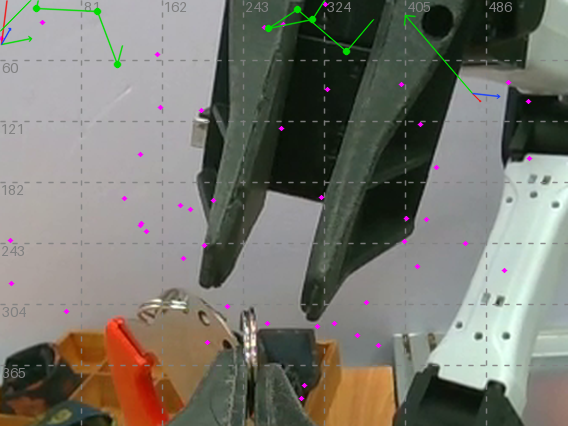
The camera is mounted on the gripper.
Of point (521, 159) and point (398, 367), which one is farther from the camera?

Point (398, 367) sits farther back.

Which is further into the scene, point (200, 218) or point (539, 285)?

That's point (200, 218).

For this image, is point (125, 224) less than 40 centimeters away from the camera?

no

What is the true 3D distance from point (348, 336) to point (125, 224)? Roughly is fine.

roughly 30 centimeters

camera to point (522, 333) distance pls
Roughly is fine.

Somewhere near 46 centimeters.

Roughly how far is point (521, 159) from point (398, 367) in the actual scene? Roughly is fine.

I get 31 centimeters.

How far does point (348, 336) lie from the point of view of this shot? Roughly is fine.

I'd estimate 81 centimeters.

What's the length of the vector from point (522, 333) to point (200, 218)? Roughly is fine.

My estimate is 41 centimeters.

